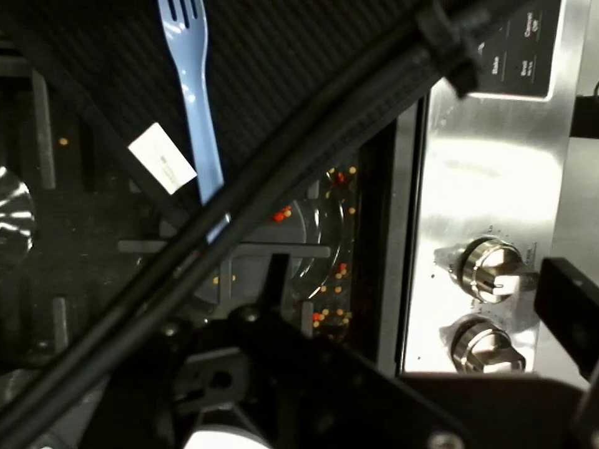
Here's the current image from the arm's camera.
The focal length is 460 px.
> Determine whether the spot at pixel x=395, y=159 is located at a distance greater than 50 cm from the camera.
No.
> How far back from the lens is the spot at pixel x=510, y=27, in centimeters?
Around 32.6 cm.
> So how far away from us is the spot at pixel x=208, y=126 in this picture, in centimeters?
Around 29.2 cm.
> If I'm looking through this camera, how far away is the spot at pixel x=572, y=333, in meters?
Around 0.133 m.
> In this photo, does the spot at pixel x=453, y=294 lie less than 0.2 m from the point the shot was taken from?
No.
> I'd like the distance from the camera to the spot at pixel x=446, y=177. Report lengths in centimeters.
Around 34.1 cm.
